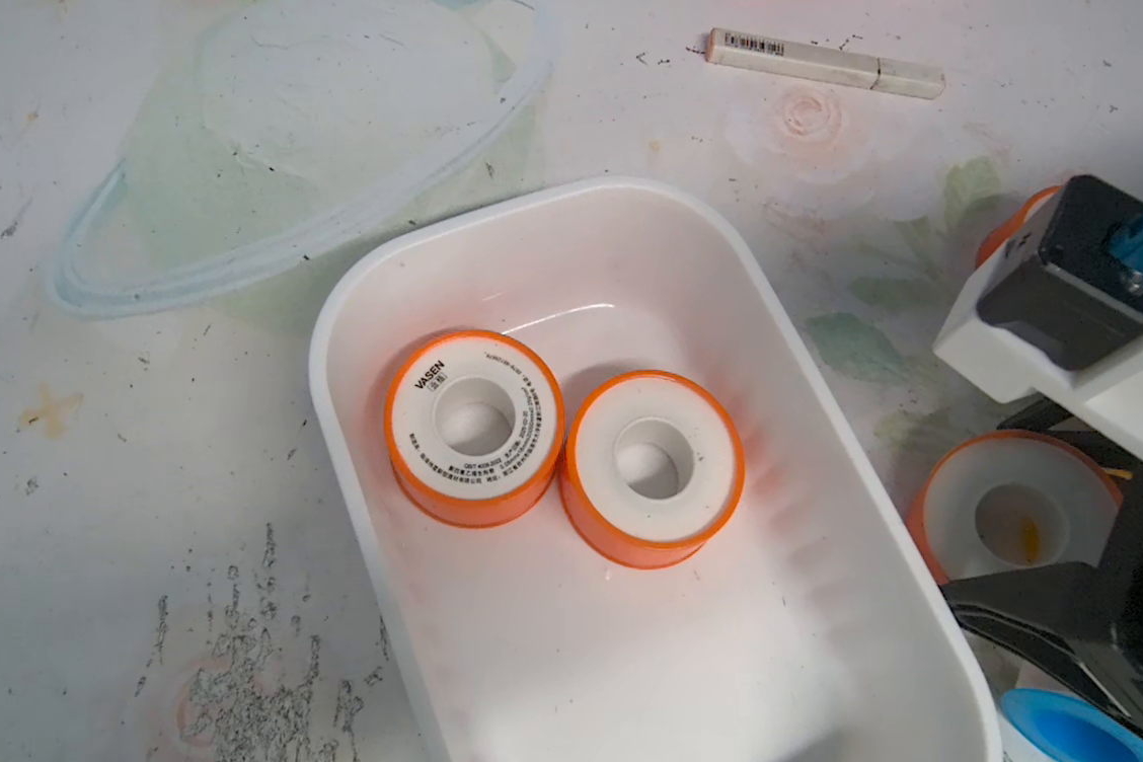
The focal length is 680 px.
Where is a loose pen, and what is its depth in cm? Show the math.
Location: (825, 64)
Edges: (703, 43), (945, 86)
Span in pixels = √((945 - 703)² + (86 - 43)²) = 246 px
Real span ≈ 13.3 cm
Depth = focal length × real span / span in pixels = 680 × 13.3 / 246 = 36.8 cm
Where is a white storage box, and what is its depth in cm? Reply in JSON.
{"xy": [335, 429], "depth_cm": 21.8}
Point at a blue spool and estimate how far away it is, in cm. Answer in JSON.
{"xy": [1088, 752], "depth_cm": 25.1}
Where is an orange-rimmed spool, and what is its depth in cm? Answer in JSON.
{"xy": [1010, 512], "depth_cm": 27.1}
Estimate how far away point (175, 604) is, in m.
0.261
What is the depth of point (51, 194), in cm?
31.0
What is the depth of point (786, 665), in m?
0.270
